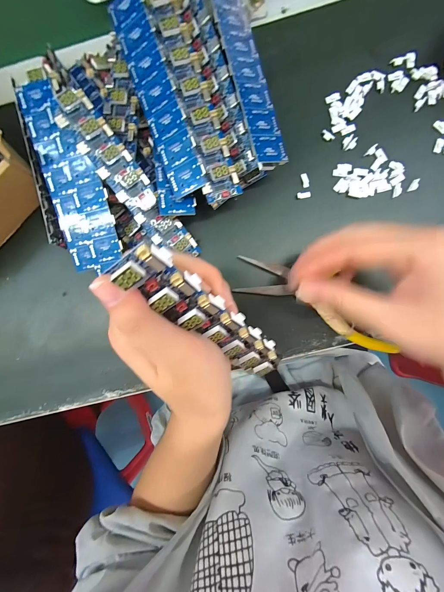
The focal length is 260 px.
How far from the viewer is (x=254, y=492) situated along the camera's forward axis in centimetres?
22.1

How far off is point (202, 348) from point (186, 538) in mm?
153

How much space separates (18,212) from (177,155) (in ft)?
0.534

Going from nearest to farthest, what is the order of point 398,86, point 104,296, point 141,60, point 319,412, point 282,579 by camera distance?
point 104,296 → point 282,579 → point 141,60 → point 398,86 → point 319,412

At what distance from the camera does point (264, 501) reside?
0.705 ft

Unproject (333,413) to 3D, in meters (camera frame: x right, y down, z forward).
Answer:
(0.146, 0.154, 0.345)

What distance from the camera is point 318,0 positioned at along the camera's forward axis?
0.791 feet

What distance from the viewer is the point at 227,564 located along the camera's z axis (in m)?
0.171

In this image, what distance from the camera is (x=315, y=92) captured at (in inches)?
9.39

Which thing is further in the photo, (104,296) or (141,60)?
(141,60)

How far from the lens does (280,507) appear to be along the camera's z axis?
0.212 m

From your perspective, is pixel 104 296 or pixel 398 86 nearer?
pixel 104 296

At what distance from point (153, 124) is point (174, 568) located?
1.024ft

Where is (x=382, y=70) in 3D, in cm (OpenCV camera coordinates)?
(14.1, -19.8, 23.2)

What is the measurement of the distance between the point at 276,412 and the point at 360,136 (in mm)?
304

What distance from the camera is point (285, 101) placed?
0.239 m

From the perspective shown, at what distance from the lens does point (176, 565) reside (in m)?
0.175

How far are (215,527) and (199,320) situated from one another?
165 mm

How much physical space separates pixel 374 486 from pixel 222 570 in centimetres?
13.7

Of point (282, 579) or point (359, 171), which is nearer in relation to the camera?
point (282, 579)

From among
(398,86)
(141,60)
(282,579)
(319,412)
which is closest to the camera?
(282,579)

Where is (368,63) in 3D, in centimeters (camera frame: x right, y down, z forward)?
(13.1, -20.7, 23.5)

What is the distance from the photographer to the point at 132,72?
19.8cm
